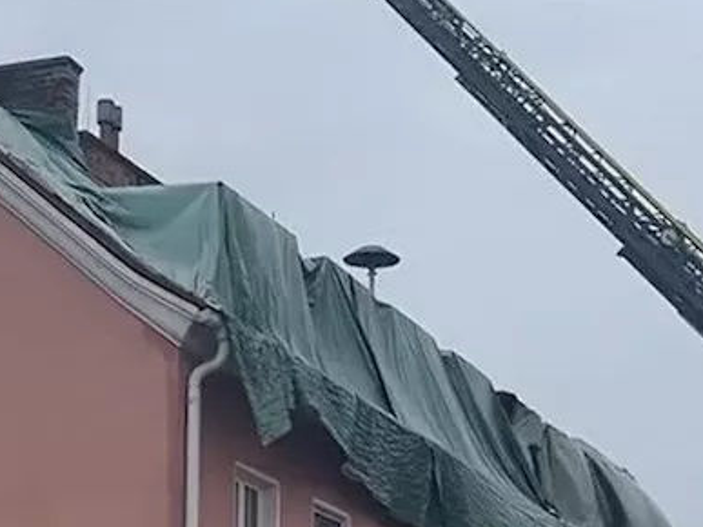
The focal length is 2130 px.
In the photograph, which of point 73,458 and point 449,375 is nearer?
point 73,458

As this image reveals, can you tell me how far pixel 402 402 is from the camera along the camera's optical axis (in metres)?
25.0

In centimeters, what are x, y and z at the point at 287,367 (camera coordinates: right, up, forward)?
(-61, -101, 2056)

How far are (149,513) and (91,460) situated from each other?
0.82 metres

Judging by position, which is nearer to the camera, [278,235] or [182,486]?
[182,486]

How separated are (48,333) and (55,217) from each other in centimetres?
111

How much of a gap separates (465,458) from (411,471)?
3234 mm

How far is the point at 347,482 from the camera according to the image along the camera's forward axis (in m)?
23.1

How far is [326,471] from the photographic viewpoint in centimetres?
2262

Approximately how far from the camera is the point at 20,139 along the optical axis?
22543 mm

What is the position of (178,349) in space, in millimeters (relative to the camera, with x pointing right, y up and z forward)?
(-1585, -794, 19610)

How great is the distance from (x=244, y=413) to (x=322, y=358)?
274 cm

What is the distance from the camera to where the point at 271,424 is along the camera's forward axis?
19.9 metres

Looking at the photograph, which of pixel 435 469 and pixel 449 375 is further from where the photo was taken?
pixel 449 375

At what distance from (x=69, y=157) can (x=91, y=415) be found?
16.1 feet

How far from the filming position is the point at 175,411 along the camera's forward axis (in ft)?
63.7

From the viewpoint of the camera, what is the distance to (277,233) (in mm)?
23072

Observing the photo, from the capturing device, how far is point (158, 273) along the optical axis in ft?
64.9

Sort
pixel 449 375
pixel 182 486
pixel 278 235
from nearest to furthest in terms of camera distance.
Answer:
pixel 182 486 < pixel 278 235 < pixel 449 375

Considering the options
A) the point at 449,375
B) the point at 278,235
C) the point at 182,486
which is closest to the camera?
the point at 182,486

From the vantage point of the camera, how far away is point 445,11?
1051 inches

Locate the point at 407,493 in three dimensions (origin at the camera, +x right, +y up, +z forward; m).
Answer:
(0.61, -2.49, 23.02)

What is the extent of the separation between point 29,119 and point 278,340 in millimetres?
4746
